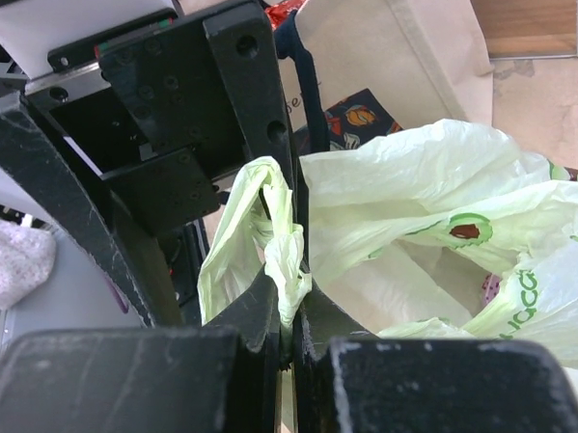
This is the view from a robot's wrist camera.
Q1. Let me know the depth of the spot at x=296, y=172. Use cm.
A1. 15.8

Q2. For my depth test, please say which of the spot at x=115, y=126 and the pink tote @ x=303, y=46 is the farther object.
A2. pink tote not found

